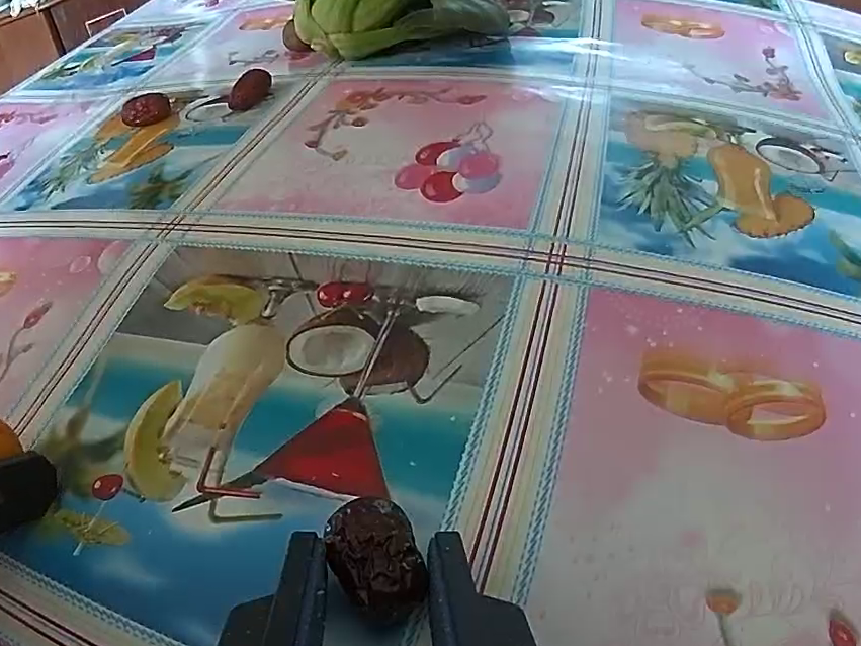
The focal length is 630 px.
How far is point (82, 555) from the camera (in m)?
0.140
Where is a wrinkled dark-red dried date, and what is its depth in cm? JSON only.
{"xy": [375, 558], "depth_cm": 11.6}
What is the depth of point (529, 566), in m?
0.124
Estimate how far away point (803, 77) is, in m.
0.260
